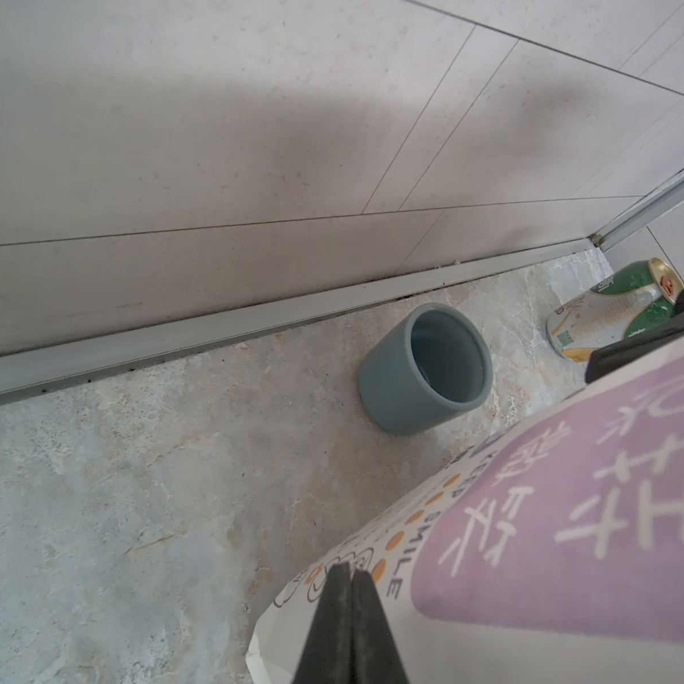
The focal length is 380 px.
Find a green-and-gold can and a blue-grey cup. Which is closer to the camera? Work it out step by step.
Green-and-gold can: at (626, 305), depth ≈ 38.2 cm
Blue-grey cup: at (420, 390), depth ≈ 25.2 cm
Comparison: 25.2 < 38.2
Answer: blue-grey cup
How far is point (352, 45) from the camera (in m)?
0.174
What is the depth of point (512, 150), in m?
0.312
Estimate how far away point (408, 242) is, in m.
0.365
